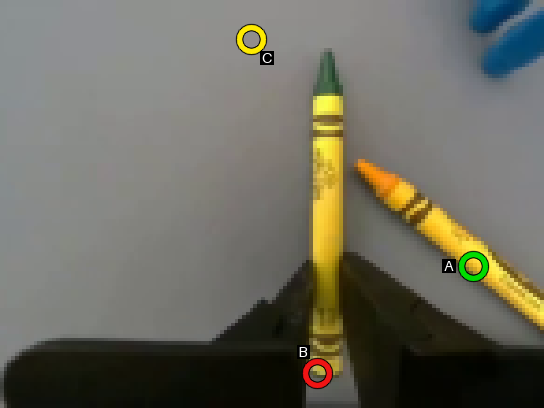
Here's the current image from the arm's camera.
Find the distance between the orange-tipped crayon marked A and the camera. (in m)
Approximately 0.10 m.
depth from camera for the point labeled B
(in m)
Approximately 0.10 m.
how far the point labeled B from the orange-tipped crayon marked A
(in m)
Approximately 0.05 m.
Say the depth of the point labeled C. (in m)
Approximately 0.10 m.
